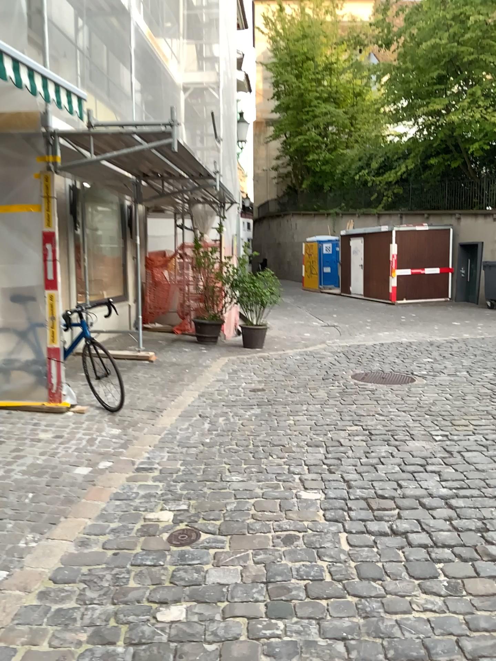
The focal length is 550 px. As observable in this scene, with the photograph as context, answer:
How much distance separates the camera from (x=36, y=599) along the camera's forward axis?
233cm

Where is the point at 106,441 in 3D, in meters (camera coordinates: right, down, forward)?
(-1.08, 0.85, 4.15)

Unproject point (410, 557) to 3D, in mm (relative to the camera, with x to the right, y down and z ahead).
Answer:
(763, 1082, 2600)

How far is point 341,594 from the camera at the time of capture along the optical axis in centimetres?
234

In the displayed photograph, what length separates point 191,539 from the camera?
280 centimetres

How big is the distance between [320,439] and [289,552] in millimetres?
1655

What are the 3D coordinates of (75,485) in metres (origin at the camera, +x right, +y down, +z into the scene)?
(-1.07, 0.97, 3.39)

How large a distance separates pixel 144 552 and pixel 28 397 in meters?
2.72

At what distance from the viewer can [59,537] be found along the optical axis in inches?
111

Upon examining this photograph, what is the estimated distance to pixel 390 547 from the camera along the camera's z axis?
270 cm

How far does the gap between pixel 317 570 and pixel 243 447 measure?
1647 millimetres

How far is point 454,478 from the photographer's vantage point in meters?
3.48

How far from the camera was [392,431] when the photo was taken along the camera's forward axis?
4.44 metres

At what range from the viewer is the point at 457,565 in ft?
8.28

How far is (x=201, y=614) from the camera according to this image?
2.23 m
